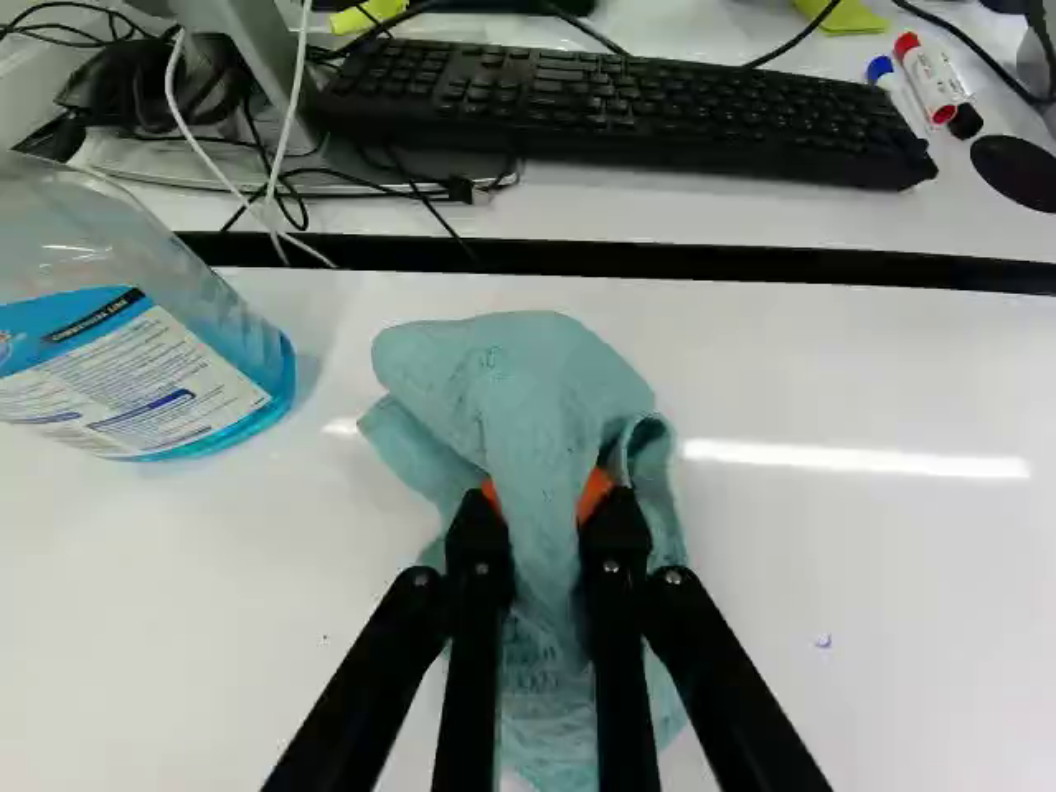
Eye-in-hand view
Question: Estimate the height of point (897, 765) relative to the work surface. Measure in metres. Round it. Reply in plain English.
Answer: It's 0.00 m up.

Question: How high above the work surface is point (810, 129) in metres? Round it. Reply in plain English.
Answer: It's 0.03 m up.

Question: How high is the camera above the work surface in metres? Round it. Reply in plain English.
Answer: The camera is at 0.21 m.

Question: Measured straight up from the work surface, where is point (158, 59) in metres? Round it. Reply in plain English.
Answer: Its height is 0.04 m.

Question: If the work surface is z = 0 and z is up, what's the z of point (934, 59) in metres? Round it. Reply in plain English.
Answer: Its height is 0.02 m.

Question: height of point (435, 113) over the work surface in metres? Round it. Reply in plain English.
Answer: It's 0.04 m up.

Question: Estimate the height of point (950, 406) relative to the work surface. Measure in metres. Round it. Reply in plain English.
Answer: It's 0.00 m up.

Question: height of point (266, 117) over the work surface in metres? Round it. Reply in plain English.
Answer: Its height is 0.04 m.

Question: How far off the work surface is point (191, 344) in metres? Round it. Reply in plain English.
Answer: Its height is 0.07 m.

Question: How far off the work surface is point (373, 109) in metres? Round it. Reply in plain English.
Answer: Its height is 0.04 m.

